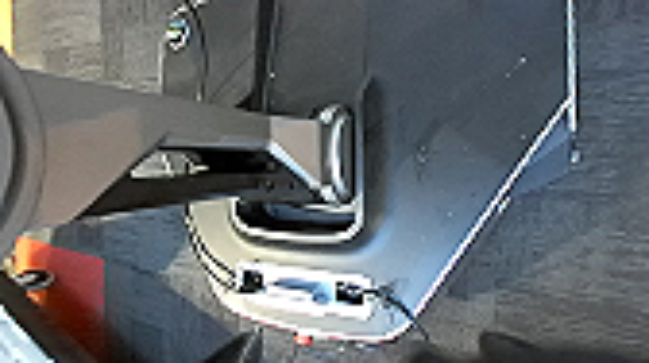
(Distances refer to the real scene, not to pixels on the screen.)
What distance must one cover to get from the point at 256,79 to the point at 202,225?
267mm

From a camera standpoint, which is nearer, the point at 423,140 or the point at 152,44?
the point at 423,140

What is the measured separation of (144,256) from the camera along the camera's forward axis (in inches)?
43.20

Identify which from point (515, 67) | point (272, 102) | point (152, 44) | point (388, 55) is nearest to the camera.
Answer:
point (515, 67)

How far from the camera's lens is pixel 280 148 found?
0.33 meters

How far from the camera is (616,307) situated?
591 mm

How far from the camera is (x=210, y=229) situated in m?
0.57

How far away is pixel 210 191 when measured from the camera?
10.45 inches

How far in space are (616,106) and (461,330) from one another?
1.671 ft

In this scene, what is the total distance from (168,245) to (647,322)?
113.3 cm

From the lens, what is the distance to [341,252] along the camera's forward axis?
46.2cm

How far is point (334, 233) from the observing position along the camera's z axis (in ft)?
1.48

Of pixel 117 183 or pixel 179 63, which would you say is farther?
pixel 179 63

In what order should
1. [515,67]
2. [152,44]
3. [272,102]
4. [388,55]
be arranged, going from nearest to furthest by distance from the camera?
1. [515,67]
2. [388,55]
3. [272,102]
4. [152,44]

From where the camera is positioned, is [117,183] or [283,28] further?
[283,28]

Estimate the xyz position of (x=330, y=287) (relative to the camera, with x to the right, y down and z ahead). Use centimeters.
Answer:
(2.1, 14.3, 46.9)

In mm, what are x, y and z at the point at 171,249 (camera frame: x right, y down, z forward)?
(-443, 199, 1042)

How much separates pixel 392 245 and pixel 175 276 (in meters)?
0.83

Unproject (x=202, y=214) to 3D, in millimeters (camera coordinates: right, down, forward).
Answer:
(-196, 51, 587)

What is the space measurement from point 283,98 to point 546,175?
1.274 ft

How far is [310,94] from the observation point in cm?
52.9

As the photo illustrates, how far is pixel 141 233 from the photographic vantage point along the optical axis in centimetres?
109.9

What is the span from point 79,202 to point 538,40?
453 millimetres
